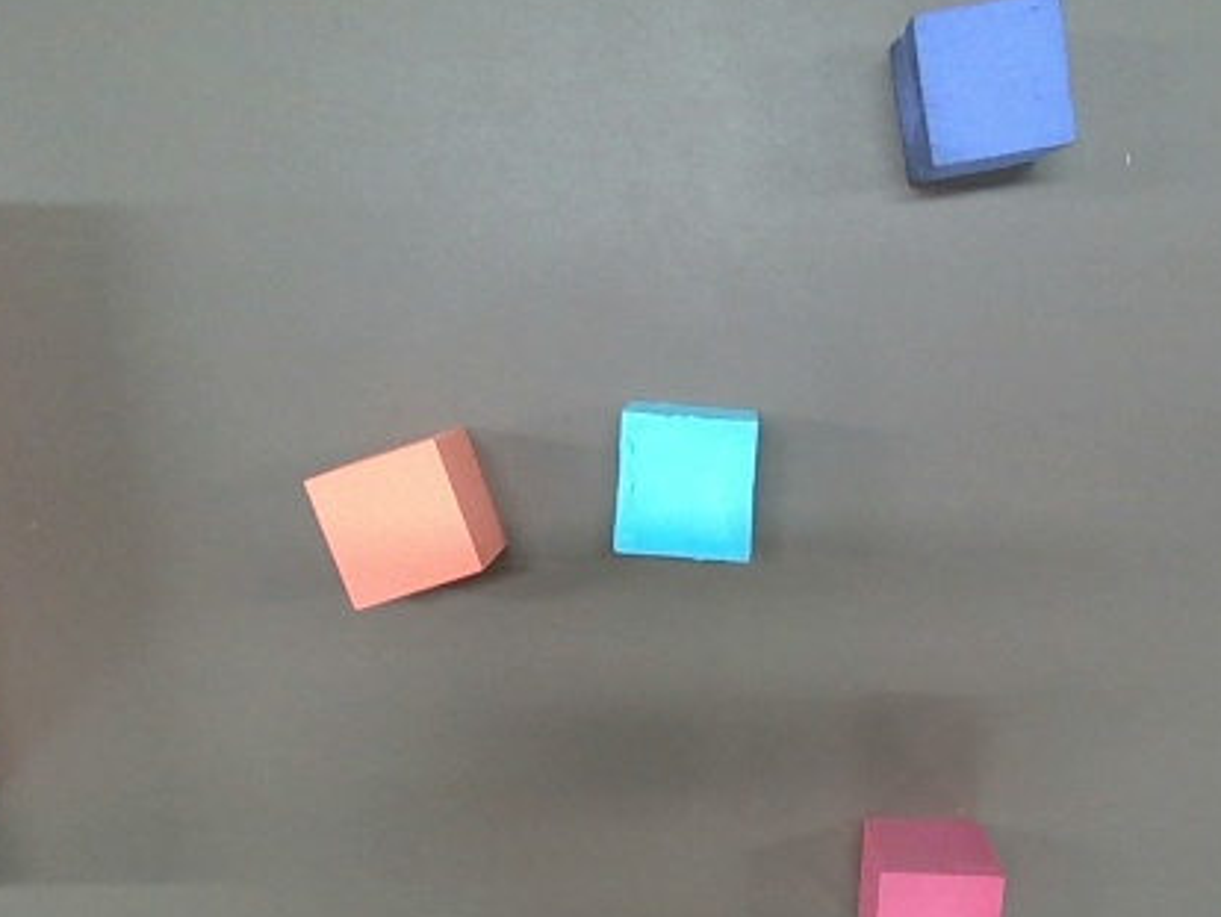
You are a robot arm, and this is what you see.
Question: How wide is the blue block at (x=983, y=69) from the gripper's point of view?
Answer: 68 millimetres

